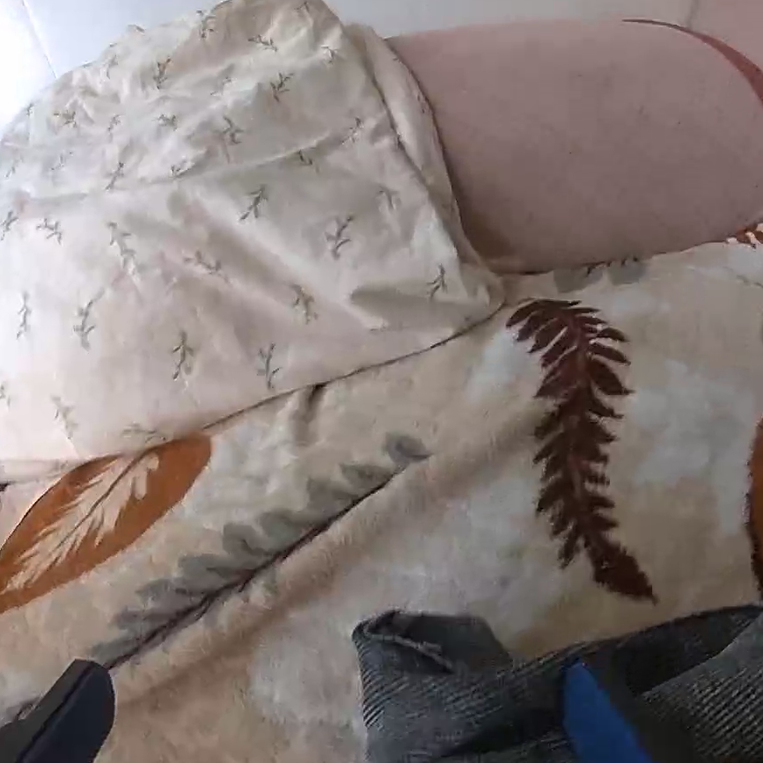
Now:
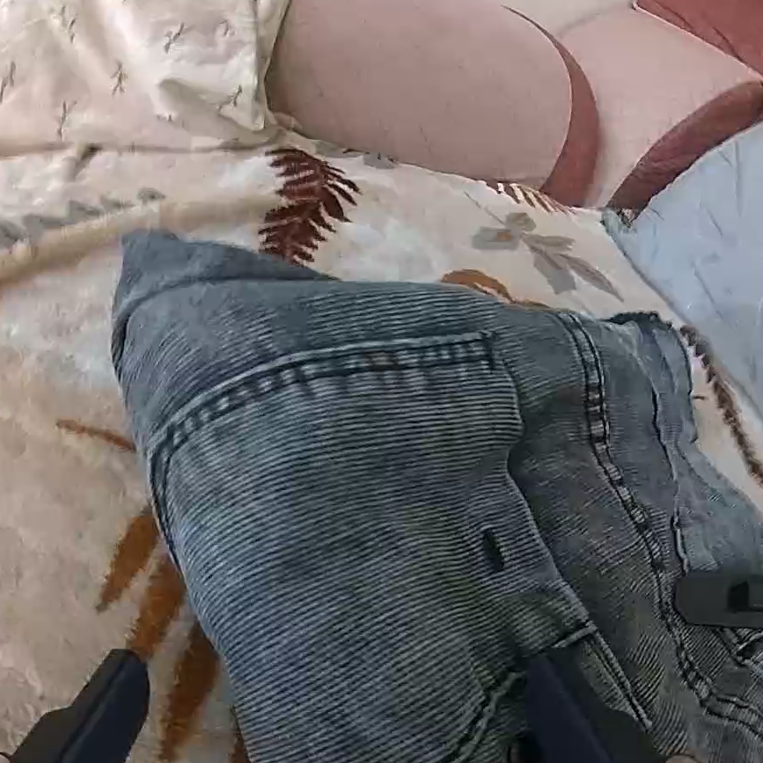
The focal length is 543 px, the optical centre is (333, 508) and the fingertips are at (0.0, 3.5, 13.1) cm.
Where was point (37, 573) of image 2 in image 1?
out of view
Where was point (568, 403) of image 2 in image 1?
out of view
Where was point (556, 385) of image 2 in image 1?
out of view
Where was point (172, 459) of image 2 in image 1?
out of view
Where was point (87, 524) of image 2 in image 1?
out of view
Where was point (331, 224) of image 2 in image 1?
[613, 407]
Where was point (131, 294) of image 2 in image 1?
[379, 755]
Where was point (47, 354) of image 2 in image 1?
[318, 726]
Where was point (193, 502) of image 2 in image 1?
out of view
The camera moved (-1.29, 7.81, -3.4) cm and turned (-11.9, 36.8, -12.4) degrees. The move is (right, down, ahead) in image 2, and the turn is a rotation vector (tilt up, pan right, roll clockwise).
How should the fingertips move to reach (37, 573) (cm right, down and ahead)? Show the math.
In image 1: out of view, so can't triangulate
Depth by eye ≈ 13.0 cm
Right of the camera ≈ -8.0 cm
Down from the camera ≈ 1.7 cm
Offset = (right, down, depth) − fingertips = (-8.0, 1.7, 13.0) − (0.0, 3.5, 13.1) = (-8.0, -1.8, -0.1) cm
If I closed now, would that point be between the fingertips? no
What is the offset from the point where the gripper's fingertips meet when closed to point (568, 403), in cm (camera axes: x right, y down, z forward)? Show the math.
In image 1: out of view, so can't triangulate
Depth by eye ≈ 14.7 cm
Right of the camera ≈ 6.9 cm
Down from the camera ≈ -3.1 cm
Offset = (right, down, depth) − fingertips = (6.9, -3.1, 14.7) − (0.0, 3.5, 13.1) = (6.9, -6.6, 1.6) cm
If I closed now, would that point be between the fingertips? no
